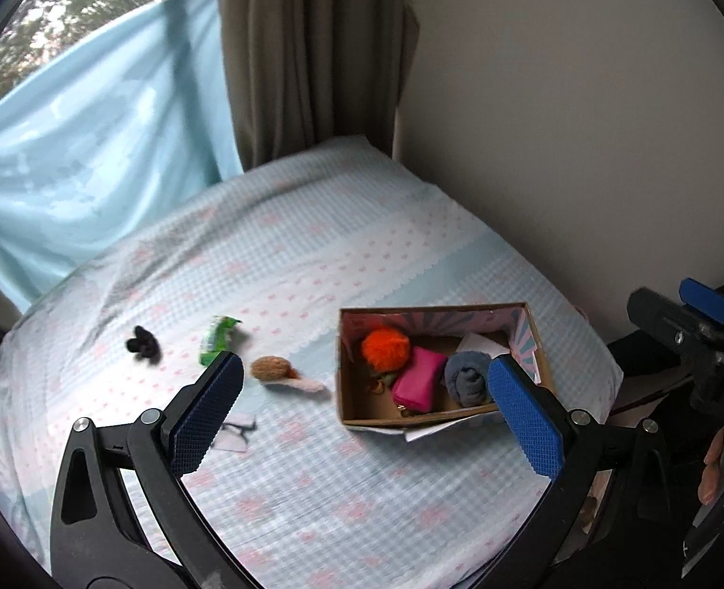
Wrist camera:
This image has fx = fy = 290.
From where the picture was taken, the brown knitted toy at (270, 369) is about 45.6 cm away.
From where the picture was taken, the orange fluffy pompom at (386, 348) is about 44.8 cm away.
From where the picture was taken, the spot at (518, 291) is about 56.0 cm away.
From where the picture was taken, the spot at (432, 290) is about 56.2 cm away.
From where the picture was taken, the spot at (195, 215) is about 64.6 cm away.
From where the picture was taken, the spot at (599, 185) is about 44.2 cm away.
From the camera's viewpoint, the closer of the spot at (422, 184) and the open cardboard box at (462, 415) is the open cardboard box at (462, 415).
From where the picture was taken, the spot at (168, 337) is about 49.9 cm away.
